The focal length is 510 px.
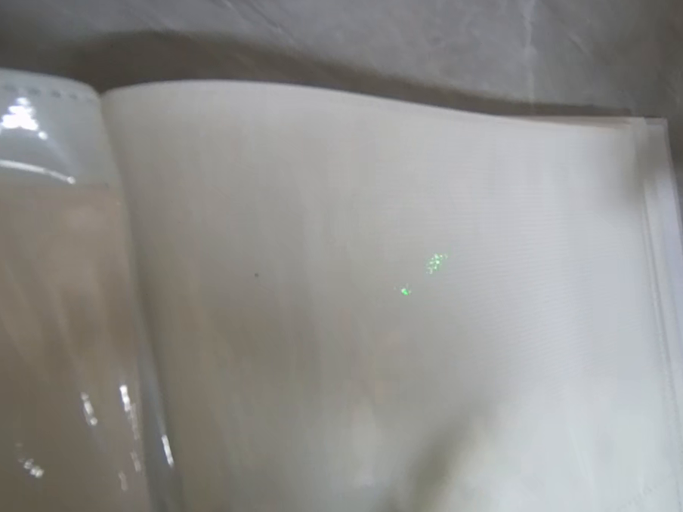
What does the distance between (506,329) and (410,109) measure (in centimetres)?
5.8

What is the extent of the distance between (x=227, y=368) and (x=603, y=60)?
14.8 centimetres

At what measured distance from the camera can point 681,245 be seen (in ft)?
0.55

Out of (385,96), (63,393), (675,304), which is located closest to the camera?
(63,393)

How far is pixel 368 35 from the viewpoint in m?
0.12

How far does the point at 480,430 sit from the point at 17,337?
0.317 ft

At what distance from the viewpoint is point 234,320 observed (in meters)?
0.10

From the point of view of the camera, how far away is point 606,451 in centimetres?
14.1

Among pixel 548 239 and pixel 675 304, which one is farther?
pixel 675 304

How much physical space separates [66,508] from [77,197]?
4.8 cm

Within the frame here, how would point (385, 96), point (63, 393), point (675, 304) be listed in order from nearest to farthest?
point (63, 393)
point (385, 96)
point (675, 304)

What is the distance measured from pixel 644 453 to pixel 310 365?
0.12m

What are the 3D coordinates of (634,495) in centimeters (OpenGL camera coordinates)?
(9.4, -7.2, -14.5)

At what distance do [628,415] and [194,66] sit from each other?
14.9 cm

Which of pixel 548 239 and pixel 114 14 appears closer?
pixel 114 14

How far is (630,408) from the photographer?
0.15 meters

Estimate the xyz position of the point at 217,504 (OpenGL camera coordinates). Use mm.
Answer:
(-23, -44, -98)

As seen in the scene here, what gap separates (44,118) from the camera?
0.09m

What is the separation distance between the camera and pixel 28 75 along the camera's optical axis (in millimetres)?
93

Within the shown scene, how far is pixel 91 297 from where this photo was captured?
0.307ft

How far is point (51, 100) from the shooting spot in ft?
0.31

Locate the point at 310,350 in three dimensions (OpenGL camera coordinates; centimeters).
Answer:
(-0.6, -1.9, -10.8)
